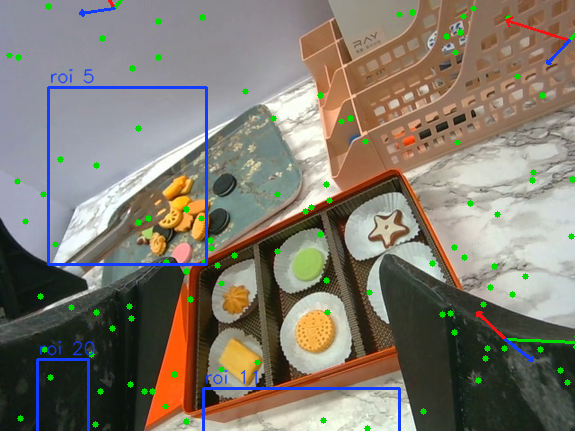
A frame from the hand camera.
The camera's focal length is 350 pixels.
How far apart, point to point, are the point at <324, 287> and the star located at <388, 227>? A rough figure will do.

11 cm

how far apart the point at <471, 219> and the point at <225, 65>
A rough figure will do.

55 cm

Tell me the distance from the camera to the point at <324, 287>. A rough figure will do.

44 cm

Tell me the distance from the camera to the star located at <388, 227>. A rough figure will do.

43 cm

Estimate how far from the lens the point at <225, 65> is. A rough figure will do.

71 cm

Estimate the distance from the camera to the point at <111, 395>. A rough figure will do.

9 cm

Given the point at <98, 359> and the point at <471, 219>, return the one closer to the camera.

the point at <98, 359>

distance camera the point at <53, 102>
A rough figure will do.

75 cm

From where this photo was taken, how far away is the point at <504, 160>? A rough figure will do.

41 cm

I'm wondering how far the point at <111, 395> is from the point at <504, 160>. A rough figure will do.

45 cm

